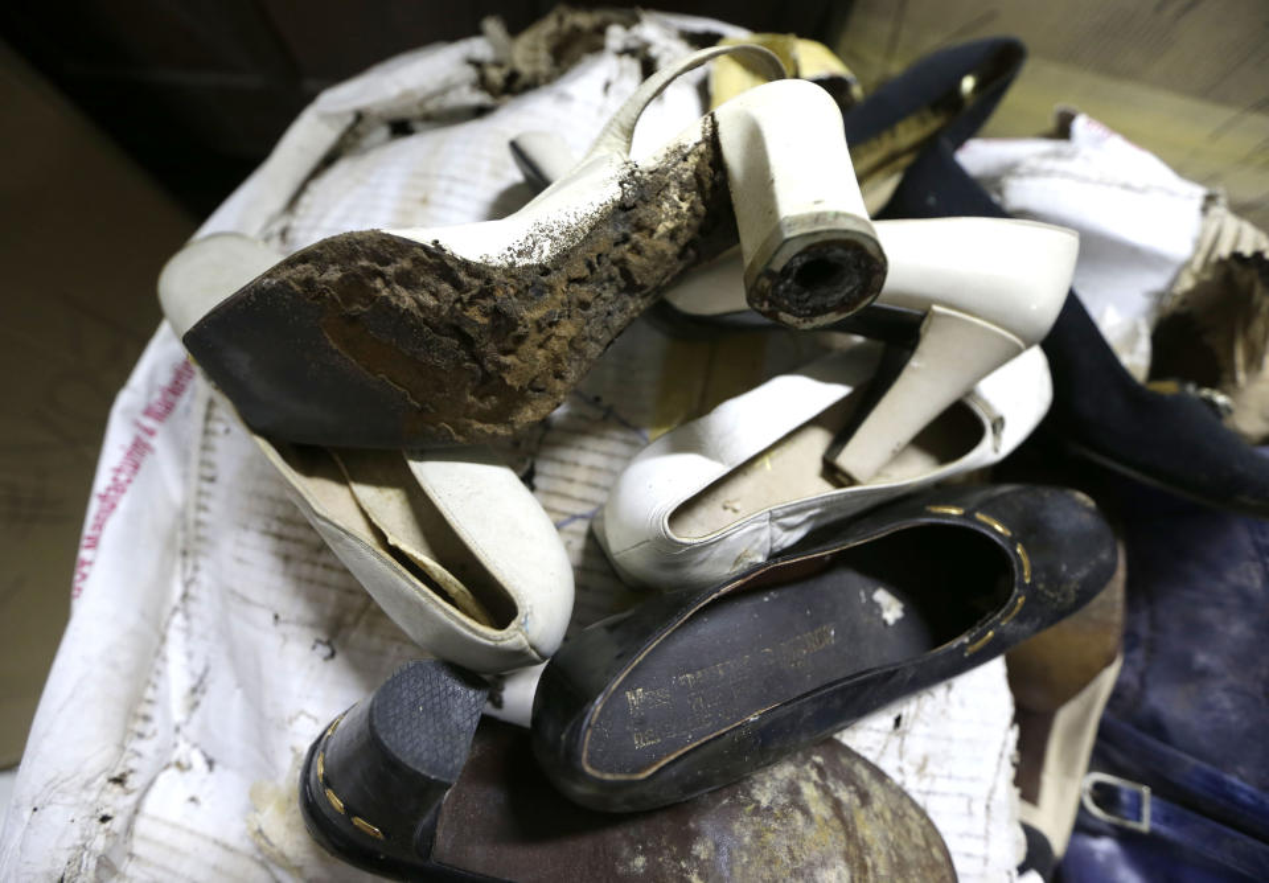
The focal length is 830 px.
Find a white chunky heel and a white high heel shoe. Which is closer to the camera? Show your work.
White chunky heel: pixel (961, 319), depth ≈ 27.9 cm
White high heel shoe: pixel (543, 279), depth ≈ 25.3 cm
Comparison: 25.3 < 27.9
Answer: white high heel shoe
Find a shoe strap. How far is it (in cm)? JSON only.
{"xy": [664, 78], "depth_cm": 26.0}
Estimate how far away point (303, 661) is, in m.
0.33
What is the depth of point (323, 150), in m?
0.41
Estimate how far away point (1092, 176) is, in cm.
37.7
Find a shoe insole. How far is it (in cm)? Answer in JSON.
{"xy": [797, 640], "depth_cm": 31.7}
